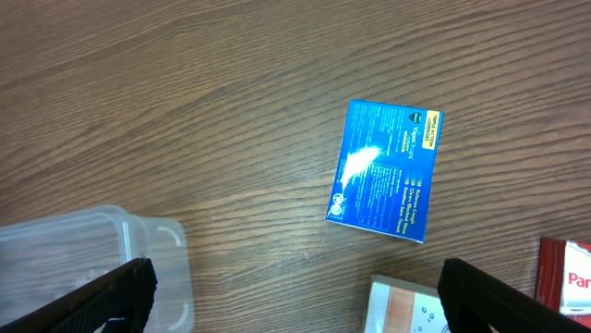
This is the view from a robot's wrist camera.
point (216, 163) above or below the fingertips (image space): above
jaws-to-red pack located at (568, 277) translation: right by 204 mm, down by 96 mm and forward by 96 mm
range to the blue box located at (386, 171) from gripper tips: 186 mm
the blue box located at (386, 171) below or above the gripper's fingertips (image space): above
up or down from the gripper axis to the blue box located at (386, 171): down
